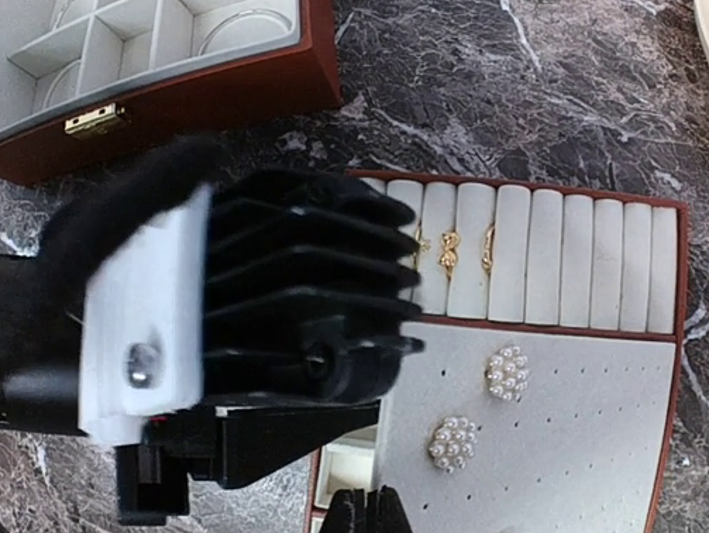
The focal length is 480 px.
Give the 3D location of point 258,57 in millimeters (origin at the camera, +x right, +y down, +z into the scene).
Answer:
(-40, -88, 187)

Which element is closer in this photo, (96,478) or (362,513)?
(362,513)

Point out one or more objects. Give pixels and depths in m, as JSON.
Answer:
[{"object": "cream earring panel", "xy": [560, 419], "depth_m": 0.127}]

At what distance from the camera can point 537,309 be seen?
0.605ft

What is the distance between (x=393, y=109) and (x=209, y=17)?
13.2cm

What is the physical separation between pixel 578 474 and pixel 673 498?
108 mm

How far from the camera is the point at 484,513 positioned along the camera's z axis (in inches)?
4.38

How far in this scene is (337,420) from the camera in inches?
5.63

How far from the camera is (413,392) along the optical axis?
4.00 inches

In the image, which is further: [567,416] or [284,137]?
[284,137]

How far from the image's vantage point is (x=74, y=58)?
0.899 ft

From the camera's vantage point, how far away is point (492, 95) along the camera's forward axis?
224mm

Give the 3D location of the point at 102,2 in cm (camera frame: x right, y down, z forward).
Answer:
(-15.9, -16.5, 24.3)

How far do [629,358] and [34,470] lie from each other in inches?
13.32

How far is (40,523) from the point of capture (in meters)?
0.245

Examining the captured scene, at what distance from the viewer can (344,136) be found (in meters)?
0.236

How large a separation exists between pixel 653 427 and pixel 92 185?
0.322m

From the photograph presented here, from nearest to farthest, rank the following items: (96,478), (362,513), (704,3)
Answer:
1. (362,513)
2. (704,3)
3. (96,478)
